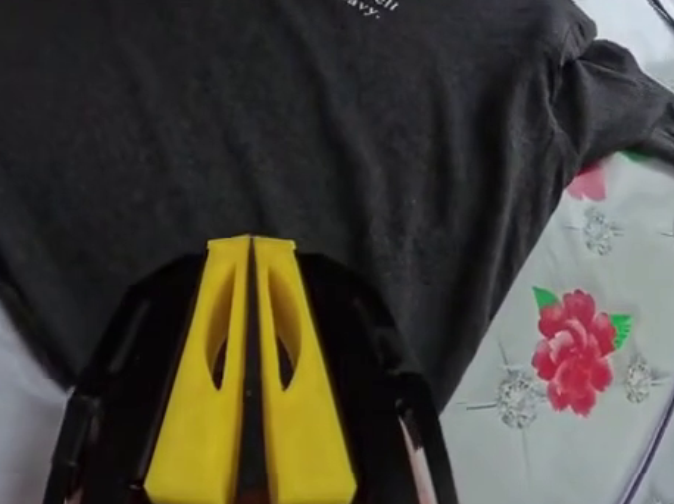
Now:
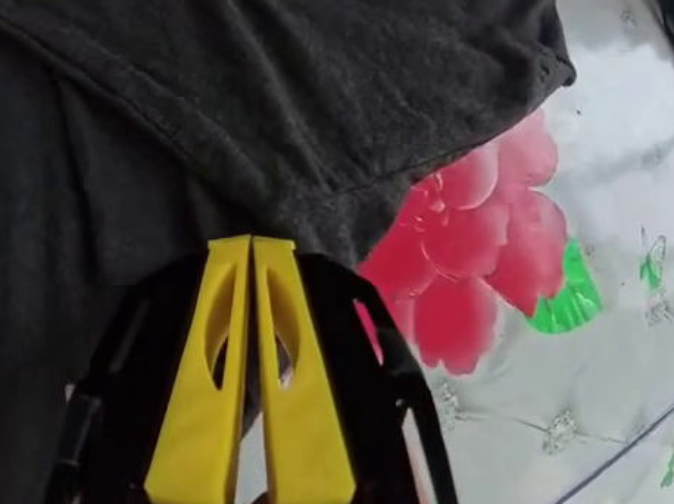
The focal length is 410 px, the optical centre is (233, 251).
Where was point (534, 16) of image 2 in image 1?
out of view
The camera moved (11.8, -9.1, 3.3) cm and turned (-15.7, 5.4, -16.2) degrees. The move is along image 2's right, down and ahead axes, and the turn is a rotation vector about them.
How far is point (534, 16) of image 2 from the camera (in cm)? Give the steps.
Match in image 1: out of view, so can't triangulate
Depth by eye ≈ 19.2 cm
